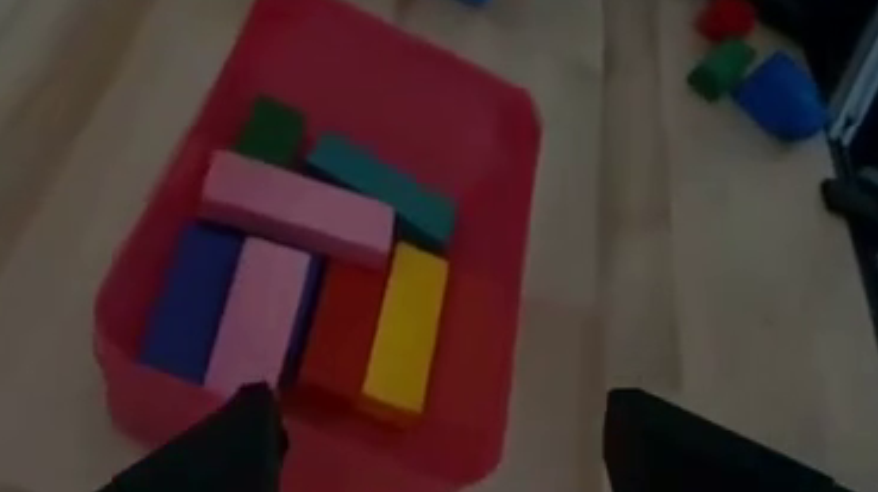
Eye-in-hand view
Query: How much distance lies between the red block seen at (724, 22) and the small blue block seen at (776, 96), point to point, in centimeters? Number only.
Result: 7.8
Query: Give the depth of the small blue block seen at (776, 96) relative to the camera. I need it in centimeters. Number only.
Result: 51.9
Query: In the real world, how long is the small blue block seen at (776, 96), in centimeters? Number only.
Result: 6.0
